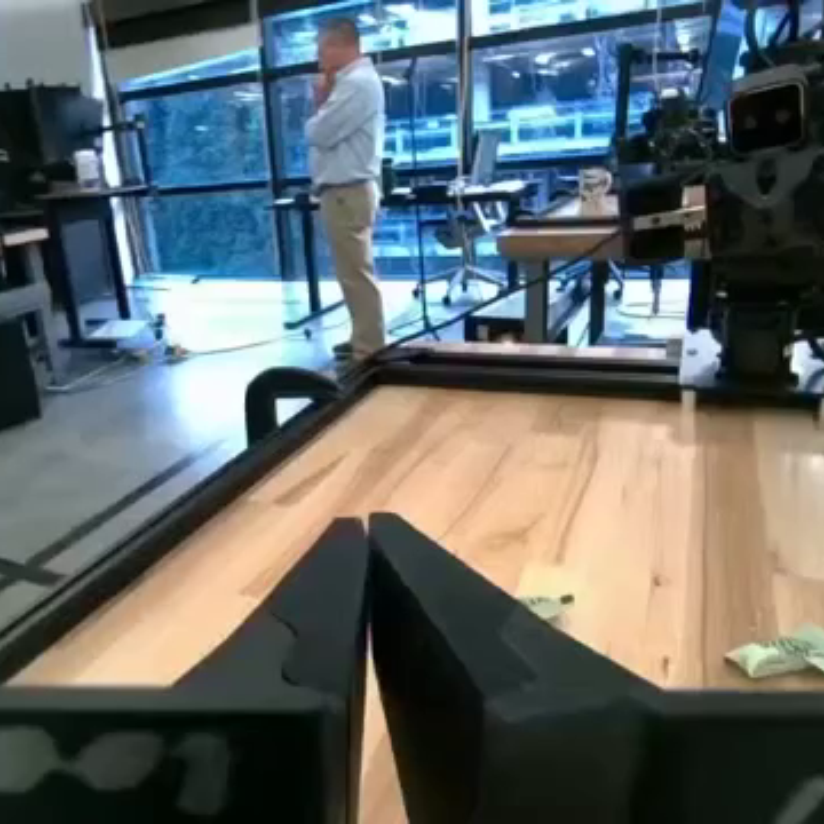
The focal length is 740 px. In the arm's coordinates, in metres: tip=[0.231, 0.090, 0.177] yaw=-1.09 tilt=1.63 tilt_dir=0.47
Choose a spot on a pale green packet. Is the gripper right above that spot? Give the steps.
Pale green packet: pixel (806, 648)
Going straight down, the gripper lands: below the image
Gap right in the image ≈ 0.221 m
Gap up in the image ≈ 0.210 m
Image right, in the arm's axes = (cos(yaw), sin(yaw)) = (cos(-1.09), sin(-1.09)) = (0.462, -0.887)
Image up, in the arm's axes = (-sin(yaw), cos(yaw)) = (0.887, 0.462)
Move = gap right · image right + gap up · image up = 0.221 · (0.462, -0.887) + 0.210 · (0.887, 0.462) = (0.288, -0.099) m
Target = tip + move = (0.231, 0.090) + (0.288, -0.099) = (0.519, -0.009) m
Distance to move = √(0.288² + (-0.099)²) = 0.305 m
Lined up (within 0.02 m)? 0.305 ≥ 0.02, so no
